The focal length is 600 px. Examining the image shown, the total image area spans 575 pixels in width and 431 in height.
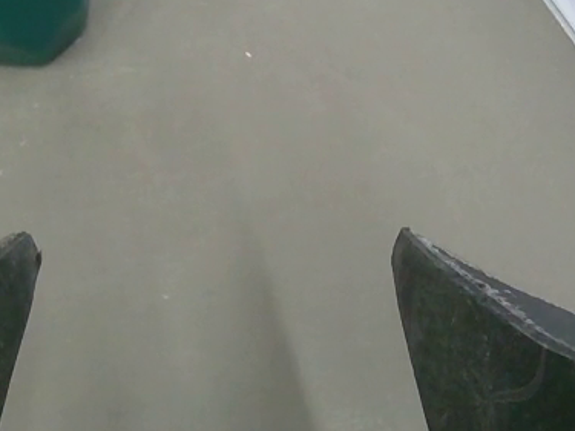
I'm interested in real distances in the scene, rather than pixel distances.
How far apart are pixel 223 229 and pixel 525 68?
0.595ft

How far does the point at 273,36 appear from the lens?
12.21 inches

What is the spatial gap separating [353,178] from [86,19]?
0.533ft

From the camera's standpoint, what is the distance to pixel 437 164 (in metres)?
0.28

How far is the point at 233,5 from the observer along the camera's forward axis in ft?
1.04

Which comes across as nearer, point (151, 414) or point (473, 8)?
point (151, 414)

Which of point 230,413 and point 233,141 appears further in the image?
point 233,141

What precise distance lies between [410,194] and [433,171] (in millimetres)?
17

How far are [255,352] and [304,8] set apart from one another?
0.19 m

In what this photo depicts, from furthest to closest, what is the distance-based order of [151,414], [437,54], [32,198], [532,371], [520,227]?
[437,54]
[520,227]
[32,198]
[151,414]
[532,371]

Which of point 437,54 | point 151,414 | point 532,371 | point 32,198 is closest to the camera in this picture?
point 532,371

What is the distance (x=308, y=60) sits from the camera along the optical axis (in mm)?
305

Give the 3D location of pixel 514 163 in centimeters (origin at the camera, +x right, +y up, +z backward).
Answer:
(10.6, 2.5, -29.0)

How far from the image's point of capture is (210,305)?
0.802 feet

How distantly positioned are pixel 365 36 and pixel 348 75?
30mm

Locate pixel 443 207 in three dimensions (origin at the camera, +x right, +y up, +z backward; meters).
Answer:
(0.069, 0.004, -0.276)

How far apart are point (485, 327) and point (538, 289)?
175 mm

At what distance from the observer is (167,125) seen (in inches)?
11.00

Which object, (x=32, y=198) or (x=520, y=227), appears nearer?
(x=32, y=198)

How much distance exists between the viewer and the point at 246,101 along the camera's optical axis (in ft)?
0.95

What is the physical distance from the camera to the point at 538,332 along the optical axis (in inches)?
3.68

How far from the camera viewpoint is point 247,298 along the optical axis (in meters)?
0.25

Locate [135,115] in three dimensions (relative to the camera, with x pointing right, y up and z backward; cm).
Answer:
(-7.3, 4.8, -28.0)
